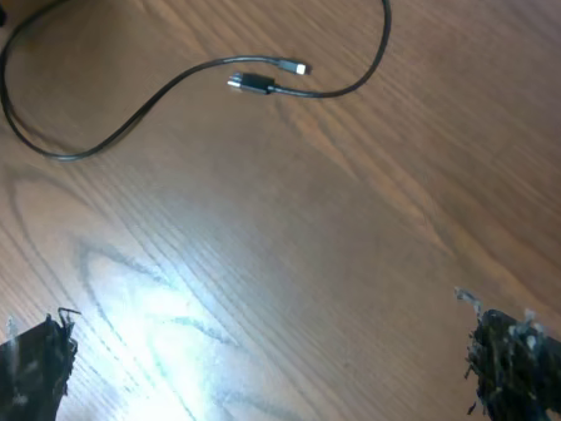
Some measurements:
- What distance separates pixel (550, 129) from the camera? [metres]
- 0.353 meters.
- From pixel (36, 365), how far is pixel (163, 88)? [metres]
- 0.350 meters.
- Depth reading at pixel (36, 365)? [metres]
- 0.080 meters.
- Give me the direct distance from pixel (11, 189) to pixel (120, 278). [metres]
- 0.151 meters.
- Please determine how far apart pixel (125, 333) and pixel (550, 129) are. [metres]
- 0.417 meters.
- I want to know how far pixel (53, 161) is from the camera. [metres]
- 0.396 meters.
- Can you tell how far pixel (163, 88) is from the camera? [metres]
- 0.389 meters.
